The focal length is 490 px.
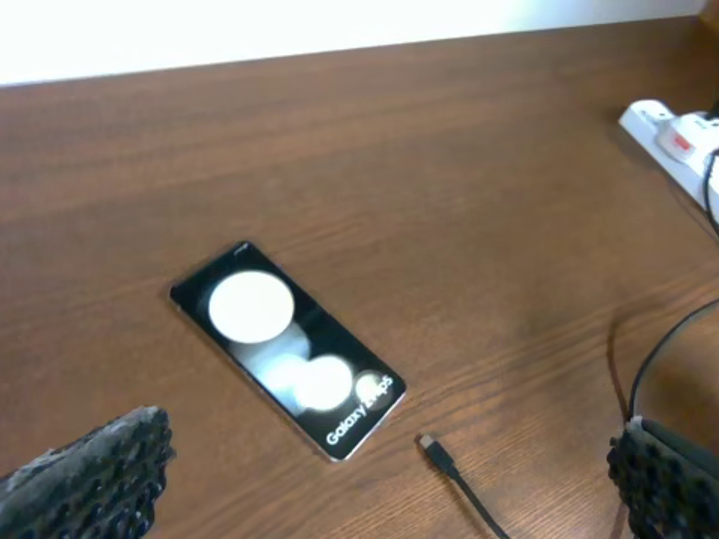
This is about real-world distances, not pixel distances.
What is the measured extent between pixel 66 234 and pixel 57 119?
124 millimetres

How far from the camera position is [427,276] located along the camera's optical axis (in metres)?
0.394

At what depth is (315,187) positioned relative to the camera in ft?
1.407

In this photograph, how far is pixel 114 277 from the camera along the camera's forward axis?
0.352 meters

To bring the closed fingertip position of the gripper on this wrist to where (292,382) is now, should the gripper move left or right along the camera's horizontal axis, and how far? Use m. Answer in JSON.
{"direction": "left", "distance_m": 0.050}

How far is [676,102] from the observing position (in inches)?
24.53

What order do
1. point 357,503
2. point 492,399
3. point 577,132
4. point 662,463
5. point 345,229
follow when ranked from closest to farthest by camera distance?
1. point 662,463
2. point 357,503
3. point 492,399
4. point 345,229
5. point 577,132

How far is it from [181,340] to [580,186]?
1.326ft

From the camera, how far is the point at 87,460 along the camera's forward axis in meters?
0.076

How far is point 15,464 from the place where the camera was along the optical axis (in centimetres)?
28.0

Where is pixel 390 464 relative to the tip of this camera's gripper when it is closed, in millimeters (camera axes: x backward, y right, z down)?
(-212, 12, 90)

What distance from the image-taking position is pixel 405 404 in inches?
12.99

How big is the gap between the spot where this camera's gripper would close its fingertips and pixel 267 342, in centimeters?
24.8

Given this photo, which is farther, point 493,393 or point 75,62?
point 75,62

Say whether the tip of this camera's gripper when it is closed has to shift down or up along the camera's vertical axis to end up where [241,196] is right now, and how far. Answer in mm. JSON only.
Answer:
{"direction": "up", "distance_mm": 94}

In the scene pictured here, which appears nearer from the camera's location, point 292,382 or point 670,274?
point 292,382

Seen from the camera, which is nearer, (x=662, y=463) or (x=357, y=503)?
(x=662, y=463)

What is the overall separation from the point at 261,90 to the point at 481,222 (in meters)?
0.253

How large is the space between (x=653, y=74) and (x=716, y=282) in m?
0.369

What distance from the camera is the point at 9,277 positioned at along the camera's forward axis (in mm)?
341

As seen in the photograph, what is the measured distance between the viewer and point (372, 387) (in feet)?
1.070

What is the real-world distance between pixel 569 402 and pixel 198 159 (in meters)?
0.359

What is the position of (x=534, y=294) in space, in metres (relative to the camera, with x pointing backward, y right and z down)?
(-0.401, 0.148, 0.021)

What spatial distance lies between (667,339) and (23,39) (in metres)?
0.564

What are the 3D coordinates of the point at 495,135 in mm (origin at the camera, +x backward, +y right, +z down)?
(-513, 147, -144)

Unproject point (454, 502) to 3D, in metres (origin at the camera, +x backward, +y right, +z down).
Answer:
(-0.299, 0.060, 0.146)

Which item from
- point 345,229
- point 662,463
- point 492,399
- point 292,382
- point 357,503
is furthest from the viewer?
point 345,229
